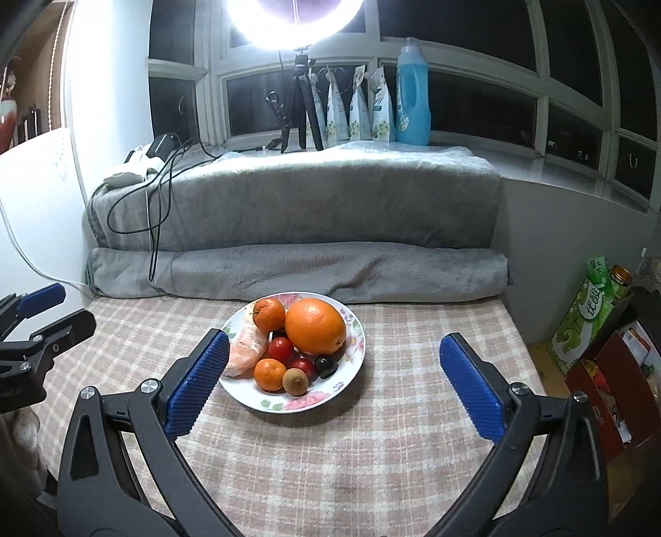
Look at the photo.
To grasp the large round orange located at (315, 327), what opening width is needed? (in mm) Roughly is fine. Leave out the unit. 68
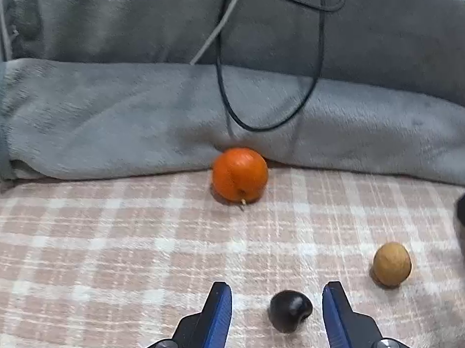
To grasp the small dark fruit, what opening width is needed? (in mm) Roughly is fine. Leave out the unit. 25
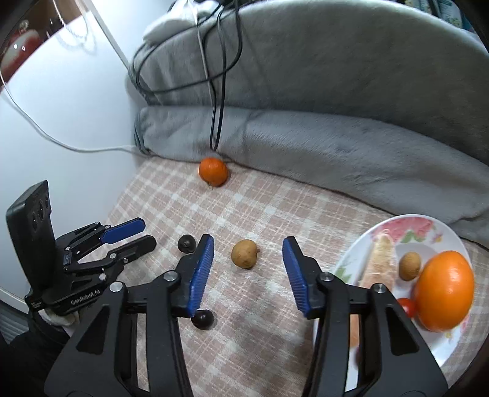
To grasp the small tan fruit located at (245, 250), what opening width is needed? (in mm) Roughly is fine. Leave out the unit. 26
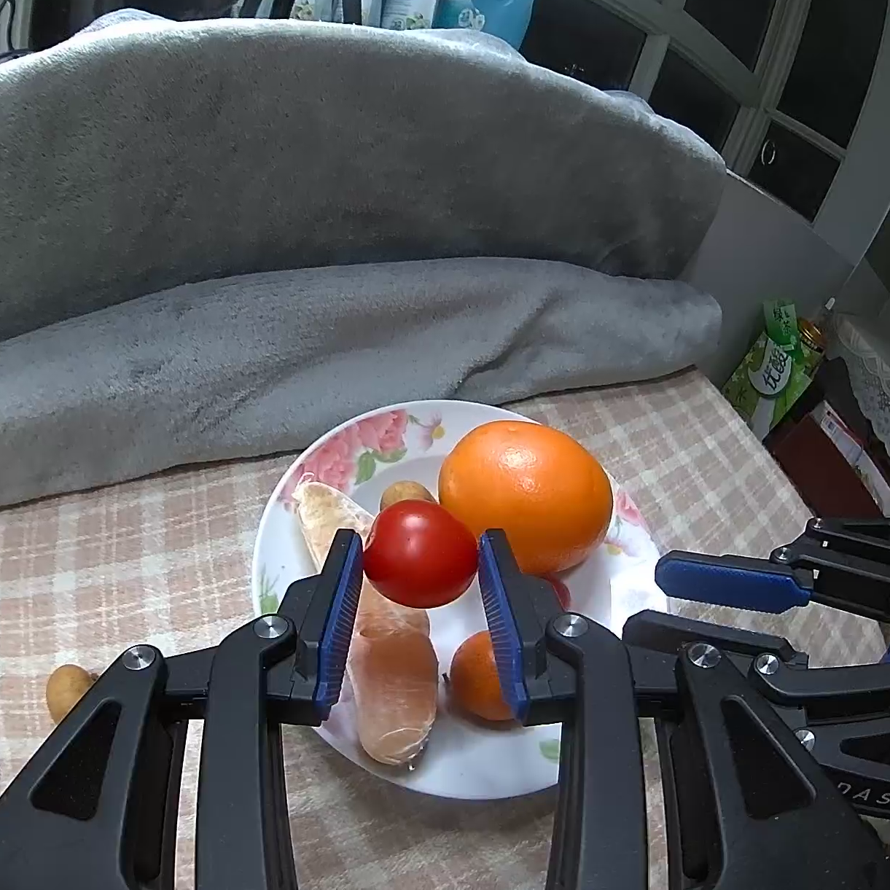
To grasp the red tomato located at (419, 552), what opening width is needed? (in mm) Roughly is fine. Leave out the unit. 31
